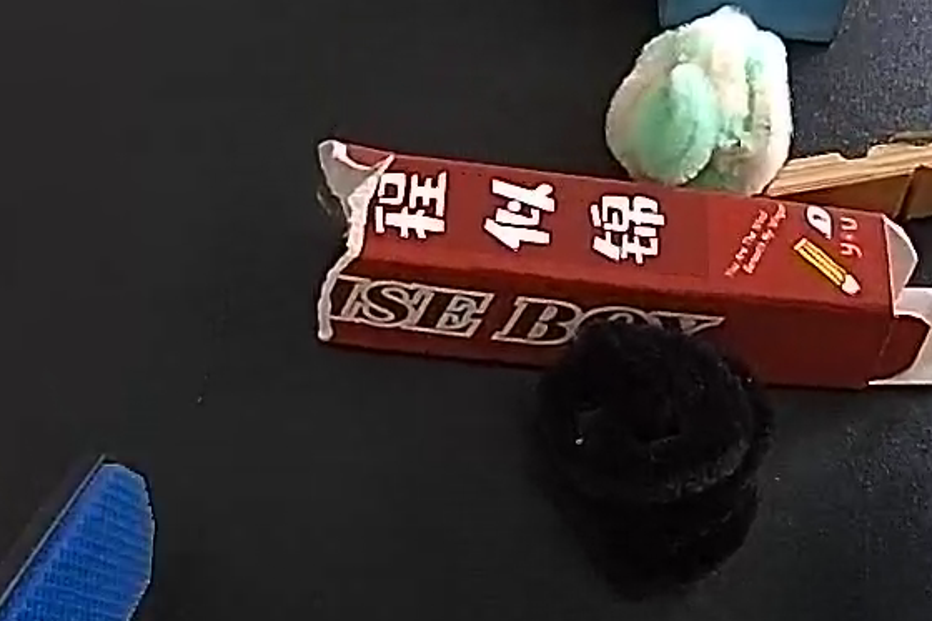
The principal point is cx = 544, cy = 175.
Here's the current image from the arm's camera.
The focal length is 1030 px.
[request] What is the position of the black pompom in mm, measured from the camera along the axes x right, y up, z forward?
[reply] (11, -28, 120)
